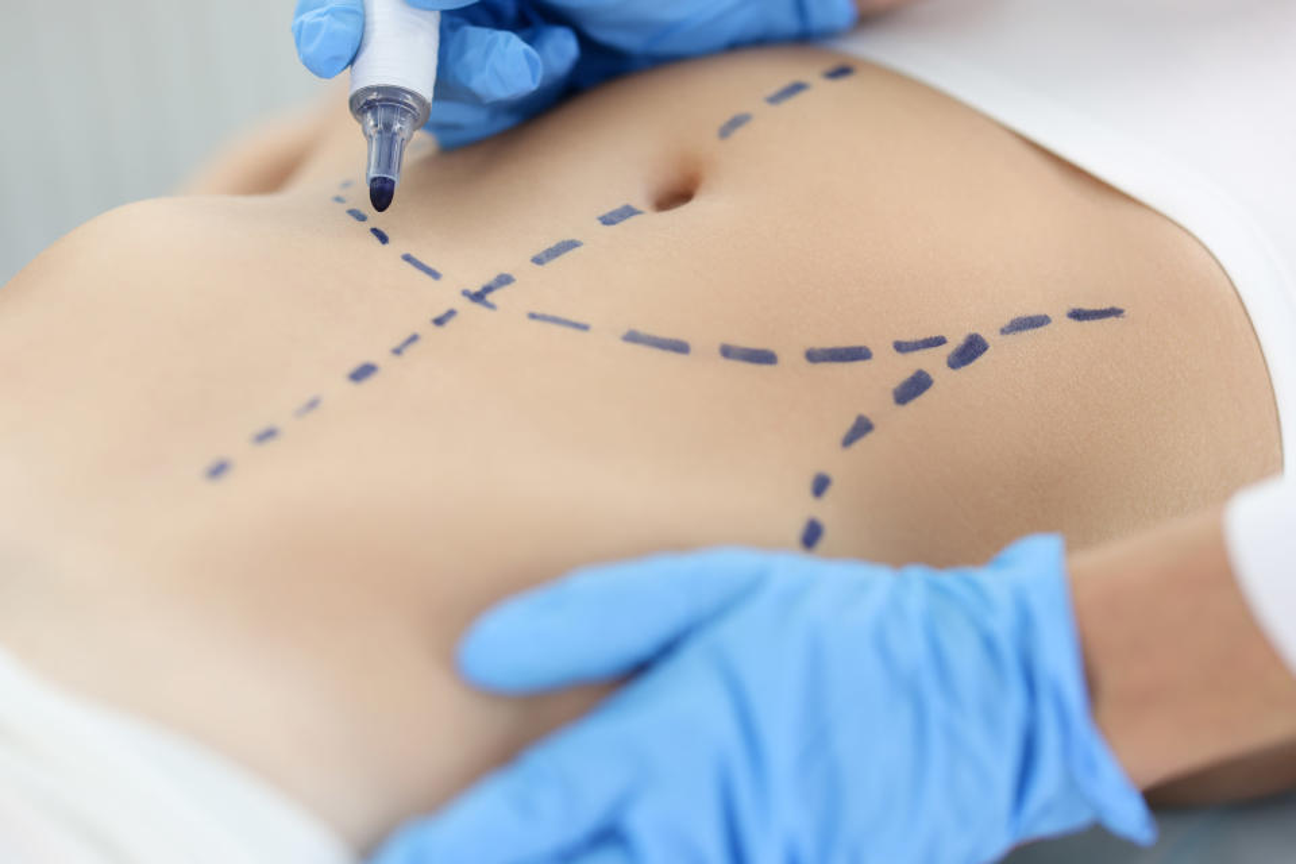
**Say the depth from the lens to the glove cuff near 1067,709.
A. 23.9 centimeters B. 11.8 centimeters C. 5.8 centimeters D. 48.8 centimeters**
D

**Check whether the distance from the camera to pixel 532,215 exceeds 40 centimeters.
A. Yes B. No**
A

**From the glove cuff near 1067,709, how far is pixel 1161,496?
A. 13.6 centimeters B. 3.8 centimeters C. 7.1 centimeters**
A

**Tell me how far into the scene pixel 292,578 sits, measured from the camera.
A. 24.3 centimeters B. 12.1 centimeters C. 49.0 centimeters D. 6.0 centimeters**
C

